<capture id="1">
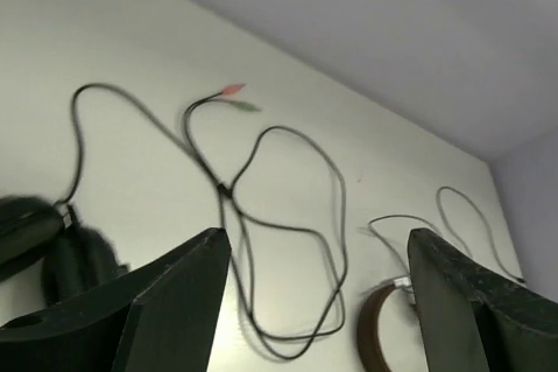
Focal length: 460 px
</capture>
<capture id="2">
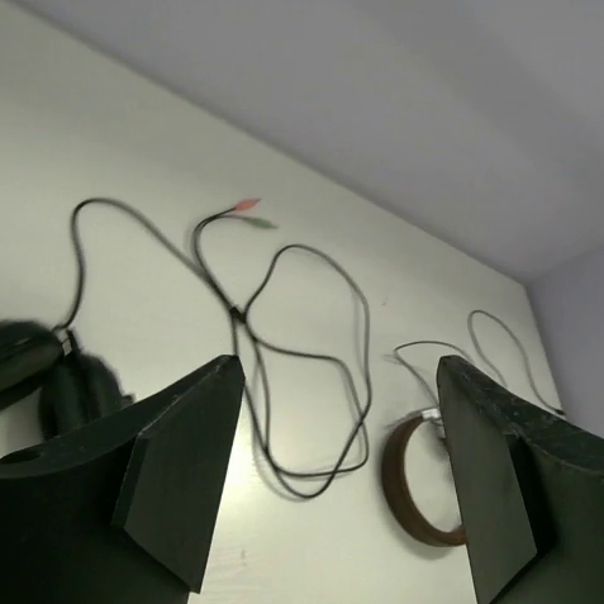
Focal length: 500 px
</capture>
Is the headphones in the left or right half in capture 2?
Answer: Left.
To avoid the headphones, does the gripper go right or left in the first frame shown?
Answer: Right.
